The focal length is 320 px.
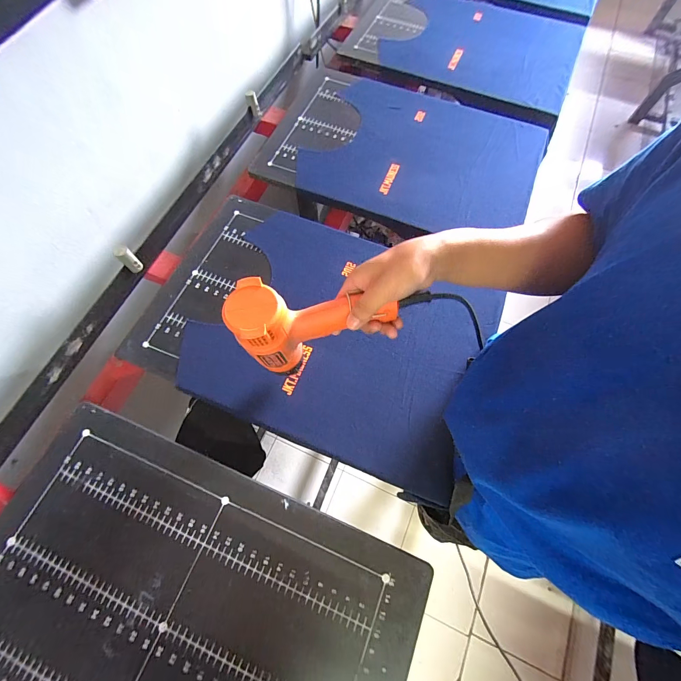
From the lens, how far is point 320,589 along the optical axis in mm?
436

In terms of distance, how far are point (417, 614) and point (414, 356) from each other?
1.176 feet

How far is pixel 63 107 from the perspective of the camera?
0.497 m

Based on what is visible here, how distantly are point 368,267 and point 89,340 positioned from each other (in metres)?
0.536

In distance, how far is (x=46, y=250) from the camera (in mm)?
551

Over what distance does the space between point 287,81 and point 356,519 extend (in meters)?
1.501

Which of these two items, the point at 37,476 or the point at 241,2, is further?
the point at 241,2

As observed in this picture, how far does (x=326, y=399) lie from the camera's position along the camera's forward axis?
535 millimetres

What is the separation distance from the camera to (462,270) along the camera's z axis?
361 millimetres

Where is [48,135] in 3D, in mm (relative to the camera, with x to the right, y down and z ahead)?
(-445, -312, 491)

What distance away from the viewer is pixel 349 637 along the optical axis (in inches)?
16.39

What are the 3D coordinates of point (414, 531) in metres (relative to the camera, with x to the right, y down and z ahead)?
(0.298, 0.770, 1.300)

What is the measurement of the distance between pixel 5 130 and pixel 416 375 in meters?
0.694

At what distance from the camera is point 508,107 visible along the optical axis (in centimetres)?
81.0

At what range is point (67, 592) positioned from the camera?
17.05 inches

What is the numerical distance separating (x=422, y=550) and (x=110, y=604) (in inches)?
44.83

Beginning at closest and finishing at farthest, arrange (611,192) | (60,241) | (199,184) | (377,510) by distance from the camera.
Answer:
(611,192), (60,241), (199,184), (377,510)

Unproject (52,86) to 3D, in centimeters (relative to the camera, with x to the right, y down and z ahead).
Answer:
(-42.4, -37.3, 47.4)

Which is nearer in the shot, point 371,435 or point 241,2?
point 371,435

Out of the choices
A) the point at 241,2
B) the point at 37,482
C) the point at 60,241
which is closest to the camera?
the point at 37,482

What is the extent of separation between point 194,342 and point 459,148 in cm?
73.6

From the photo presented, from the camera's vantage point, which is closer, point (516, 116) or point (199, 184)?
point (199, 184)

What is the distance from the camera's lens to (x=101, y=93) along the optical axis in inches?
21.23
